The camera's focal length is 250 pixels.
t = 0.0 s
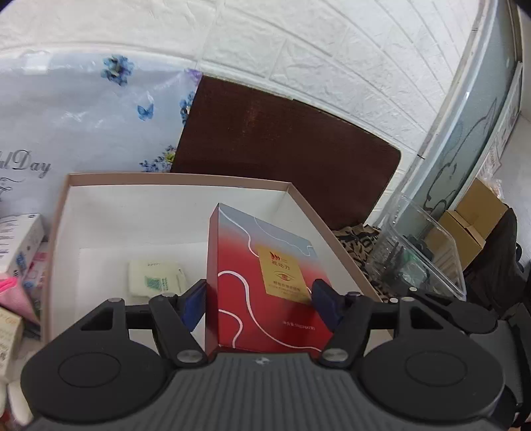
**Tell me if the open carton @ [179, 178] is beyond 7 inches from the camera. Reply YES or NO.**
YES

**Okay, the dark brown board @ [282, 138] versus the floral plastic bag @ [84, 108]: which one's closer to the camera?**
the floral plastic bag

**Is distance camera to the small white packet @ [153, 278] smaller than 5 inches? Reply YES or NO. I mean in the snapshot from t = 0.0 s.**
NO

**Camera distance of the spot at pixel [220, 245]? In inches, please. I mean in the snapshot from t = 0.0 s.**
5.6 inches

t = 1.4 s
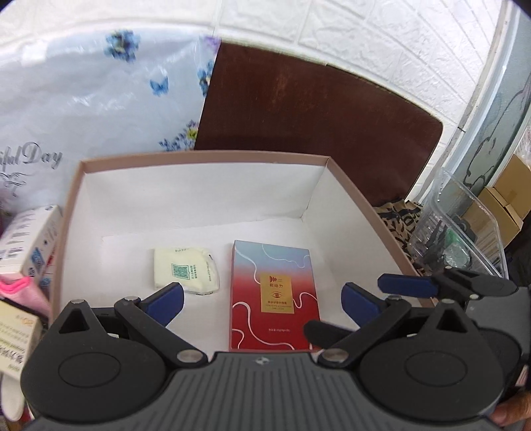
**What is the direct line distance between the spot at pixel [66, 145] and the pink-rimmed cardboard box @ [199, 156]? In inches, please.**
5.9 inches

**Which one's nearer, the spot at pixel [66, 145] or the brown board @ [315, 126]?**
the spot at pixel [66, 145]

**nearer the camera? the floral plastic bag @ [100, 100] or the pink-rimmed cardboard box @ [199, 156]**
the floral plastic bag

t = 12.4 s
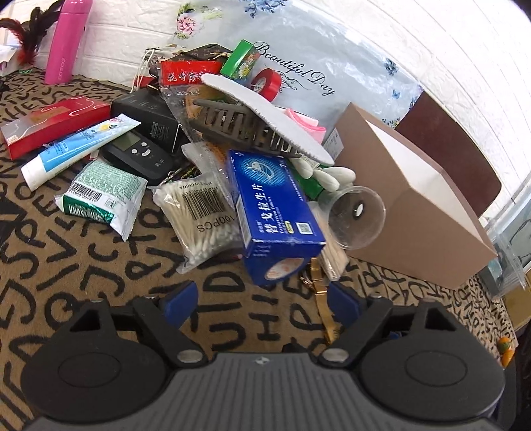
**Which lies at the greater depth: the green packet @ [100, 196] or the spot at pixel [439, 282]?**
the spot at pixel [439, 282]

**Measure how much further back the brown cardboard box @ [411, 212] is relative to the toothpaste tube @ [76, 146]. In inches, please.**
2.0 inches

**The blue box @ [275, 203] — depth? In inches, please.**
7.0 inches

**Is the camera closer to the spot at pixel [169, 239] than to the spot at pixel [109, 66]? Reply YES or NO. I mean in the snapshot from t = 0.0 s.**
NO

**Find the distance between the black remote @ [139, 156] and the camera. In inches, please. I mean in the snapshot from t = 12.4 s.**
8.8 inches

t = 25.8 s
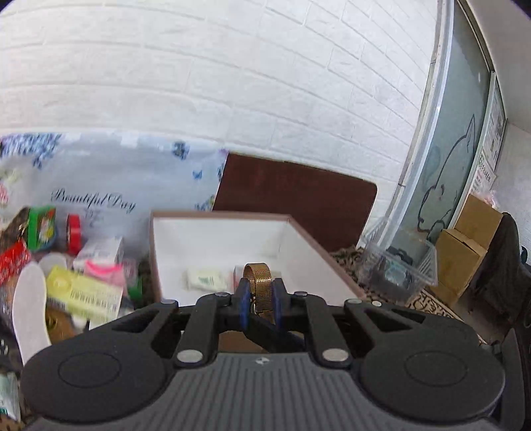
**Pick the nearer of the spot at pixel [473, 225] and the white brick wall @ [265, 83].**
the white brick wall @ [265, 83]

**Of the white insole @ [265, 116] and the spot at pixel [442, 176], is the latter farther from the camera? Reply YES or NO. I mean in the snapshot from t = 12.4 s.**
YES

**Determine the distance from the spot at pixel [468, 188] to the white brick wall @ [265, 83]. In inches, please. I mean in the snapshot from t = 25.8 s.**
62.1 inches

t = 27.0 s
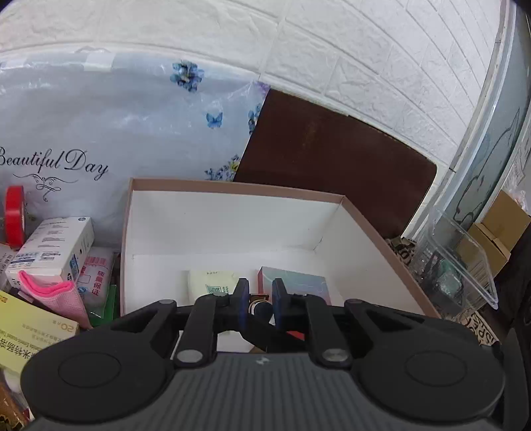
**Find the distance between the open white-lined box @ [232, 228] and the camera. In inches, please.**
12.8 inches

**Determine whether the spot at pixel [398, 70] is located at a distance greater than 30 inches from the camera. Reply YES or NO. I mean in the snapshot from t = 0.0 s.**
NO

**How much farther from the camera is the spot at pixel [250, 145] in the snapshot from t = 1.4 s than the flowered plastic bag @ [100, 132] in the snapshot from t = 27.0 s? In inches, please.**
3.2 inches

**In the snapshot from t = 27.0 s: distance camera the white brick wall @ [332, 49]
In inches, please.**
10.4 inches

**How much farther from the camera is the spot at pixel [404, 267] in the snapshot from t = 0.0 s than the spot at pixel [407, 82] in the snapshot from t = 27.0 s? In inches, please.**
3.8 inches

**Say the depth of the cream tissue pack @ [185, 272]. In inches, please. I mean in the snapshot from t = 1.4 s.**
10.3 inches

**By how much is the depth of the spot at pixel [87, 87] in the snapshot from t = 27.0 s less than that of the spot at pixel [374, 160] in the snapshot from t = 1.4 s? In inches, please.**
8.7 inches

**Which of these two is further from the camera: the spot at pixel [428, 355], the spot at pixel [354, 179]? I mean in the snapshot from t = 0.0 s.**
the spot at pixel [354, 179]

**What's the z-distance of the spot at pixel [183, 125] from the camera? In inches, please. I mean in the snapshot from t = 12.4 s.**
9.3 inches

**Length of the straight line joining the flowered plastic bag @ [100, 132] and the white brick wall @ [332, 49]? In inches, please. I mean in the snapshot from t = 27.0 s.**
12.0 inches

